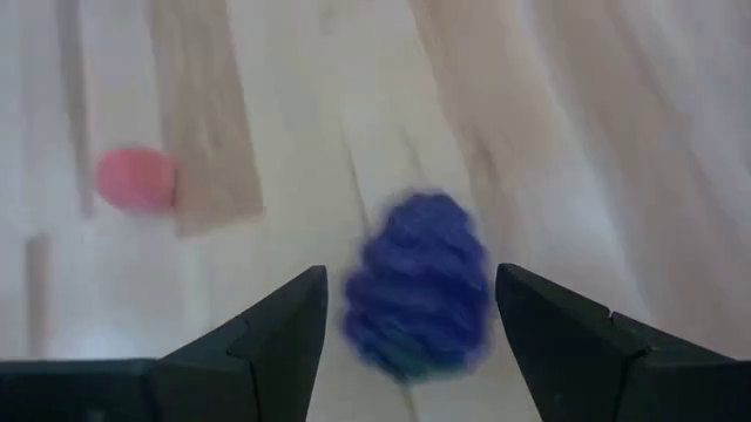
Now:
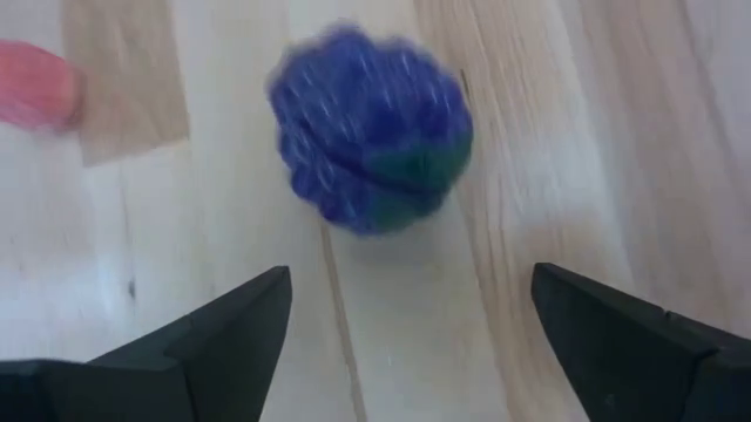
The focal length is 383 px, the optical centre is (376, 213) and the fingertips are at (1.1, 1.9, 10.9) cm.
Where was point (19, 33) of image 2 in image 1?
[129, 134]
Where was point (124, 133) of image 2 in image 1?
[211, 209]
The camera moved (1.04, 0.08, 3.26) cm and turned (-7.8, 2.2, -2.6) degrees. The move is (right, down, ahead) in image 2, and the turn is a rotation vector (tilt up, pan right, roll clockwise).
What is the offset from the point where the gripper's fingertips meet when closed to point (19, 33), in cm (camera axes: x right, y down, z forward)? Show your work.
In image 1: (129, 134)
Lens distortion: small
Without the rotation = (129, 134) rotated by (7.8, -2.2, 2.6) degrees = (102, 62)
Shift in x = 102 - 19 = 83 px
Pixels from centre = 102 - 376 = -274 px
Depth = (focal length * move right - pixels from centre * move ahead) / shift = (383 * 1.04 - (-274) * 3.26) / 83 = (398.32 - (-893.24)) / 83 = 1291.56 / 83 = 15.6 cm
Right of the camera: about -14.7 cm
Down from the camera: about -7.4 cm
Offset = (right, down, depth) - fingertips = (-14.7, -7.4, 15.6) - (1.1, 1.9, 10.9) = (-15.8, -9.3, 4.7) cm
Would closing now pinch that exact spot? no
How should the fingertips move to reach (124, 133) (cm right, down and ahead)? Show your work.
In image 1: (211, 209)
Lens distortion: small
Without the rotation = (211, 209) rotated by (7.8, -2.2, 2.6) degrees = (193, 148)
Shift in x = 193 - 124 = 69 px
Pixels from centre = 193 - 376 = -183 px
Depth = (focal length * move right - pixels from centre * move ahead) / shift = (383 * 1.04 - (-183) * 3.26) / 69 = (398.32 - (-596.58)) / 69 = 994.9 / 69 = 14.4 cm
Right of the camera: about -9.6 cm
Down from the camera: about -3.1 cm
Offset = (right, down, depth) - fingertips = (-9.6, -3.1, 14.4) - (1.1, 1.9, 10.9) = (-10.7, -5.0, 3.5) cm
Would closing now pinch that exact spot? no
